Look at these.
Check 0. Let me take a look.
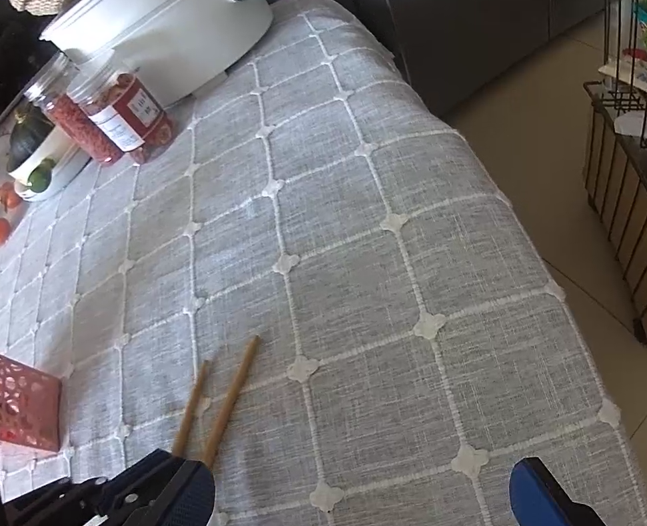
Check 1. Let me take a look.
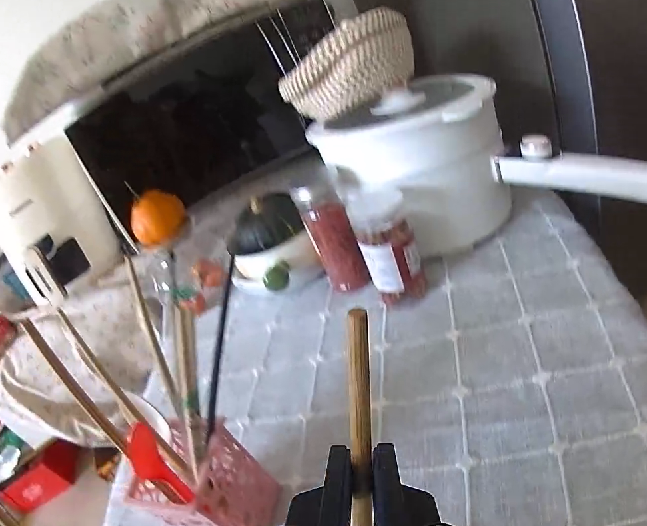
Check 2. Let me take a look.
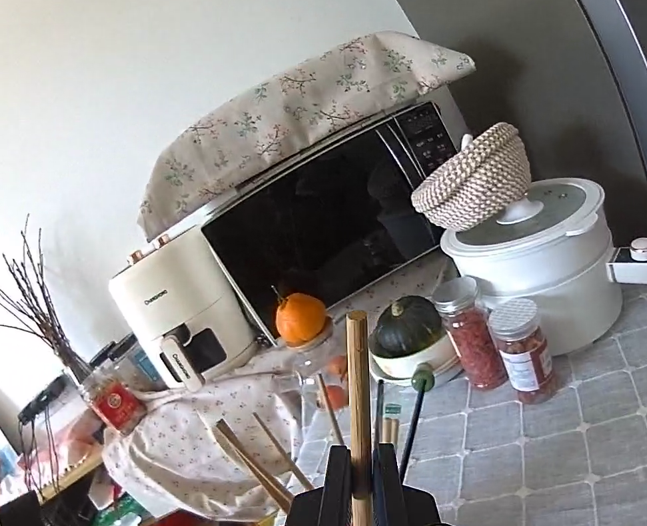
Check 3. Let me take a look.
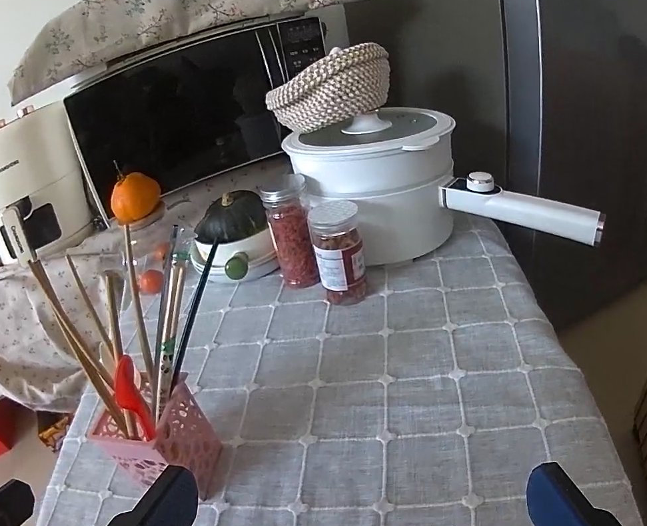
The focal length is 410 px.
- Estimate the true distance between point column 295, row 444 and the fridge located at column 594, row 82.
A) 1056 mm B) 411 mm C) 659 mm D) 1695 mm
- C) 659 mm
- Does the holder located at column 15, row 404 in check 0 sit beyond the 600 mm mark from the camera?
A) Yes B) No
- B) No
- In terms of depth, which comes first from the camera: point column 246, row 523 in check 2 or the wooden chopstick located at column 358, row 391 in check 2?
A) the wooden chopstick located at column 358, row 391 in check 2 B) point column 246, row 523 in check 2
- A) the wooden chopstick located at column 358, row 391 in check 2
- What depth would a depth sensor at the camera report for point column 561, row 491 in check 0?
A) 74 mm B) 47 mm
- A) 74 mm
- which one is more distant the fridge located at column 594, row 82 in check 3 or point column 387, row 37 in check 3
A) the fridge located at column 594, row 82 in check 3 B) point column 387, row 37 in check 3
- B) point column 387, row 37 in check 3
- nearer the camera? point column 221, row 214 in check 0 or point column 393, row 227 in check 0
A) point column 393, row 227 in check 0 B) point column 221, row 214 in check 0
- A) point column 393, row 227 in check 0
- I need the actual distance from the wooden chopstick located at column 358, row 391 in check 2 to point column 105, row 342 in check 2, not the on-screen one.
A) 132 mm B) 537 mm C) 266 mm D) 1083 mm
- D) 1083 mm
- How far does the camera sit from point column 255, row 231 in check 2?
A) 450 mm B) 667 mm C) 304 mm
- B) 667 mm
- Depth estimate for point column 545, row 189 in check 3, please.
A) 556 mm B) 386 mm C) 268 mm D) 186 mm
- A) 556 mm
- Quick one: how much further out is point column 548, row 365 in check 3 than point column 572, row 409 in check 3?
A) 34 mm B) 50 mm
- B) 50 mm
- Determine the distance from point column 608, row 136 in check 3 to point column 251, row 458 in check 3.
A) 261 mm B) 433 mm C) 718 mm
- C) 718 mm
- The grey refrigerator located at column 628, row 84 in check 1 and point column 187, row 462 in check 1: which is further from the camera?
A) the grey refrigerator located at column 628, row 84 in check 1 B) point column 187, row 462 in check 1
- A) the grey refrigerator located at column 628, row 84 in check 1
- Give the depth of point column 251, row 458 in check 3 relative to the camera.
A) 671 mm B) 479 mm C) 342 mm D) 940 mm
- C) 342 mm
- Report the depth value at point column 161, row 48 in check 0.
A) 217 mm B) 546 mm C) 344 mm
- C) 344 mm
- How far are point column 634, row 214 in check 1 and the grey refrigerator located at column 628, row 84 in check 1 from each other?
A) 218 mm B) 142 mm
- A) 218 mm
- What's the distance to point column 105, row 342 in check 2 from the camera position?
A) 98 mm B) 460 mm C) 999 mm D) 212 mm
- C) 999 mm
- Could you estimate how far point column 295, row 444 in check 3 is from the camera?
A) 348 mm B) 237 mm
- A) 348 mm
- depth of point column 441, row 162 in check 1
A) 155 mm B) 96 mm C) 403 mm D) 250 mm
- C) 403 mm
